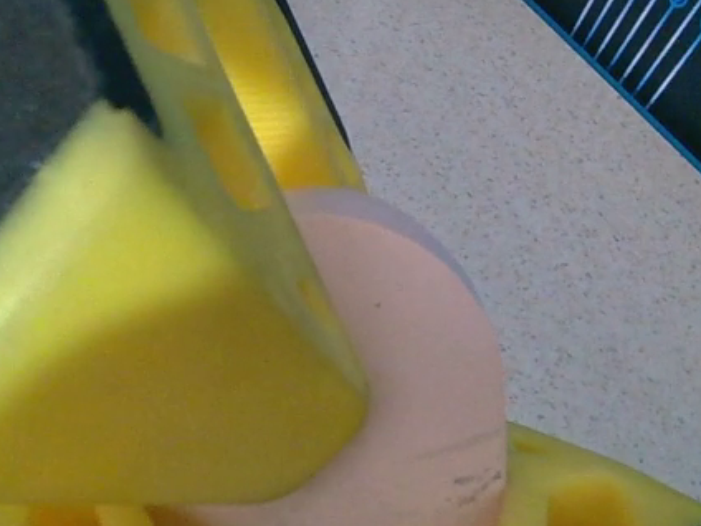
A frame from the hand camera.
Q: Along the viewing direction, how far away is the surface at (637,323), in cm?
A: 46.1 cm
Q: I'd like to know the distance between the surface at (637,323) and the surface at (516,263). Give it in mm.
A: 90 mm
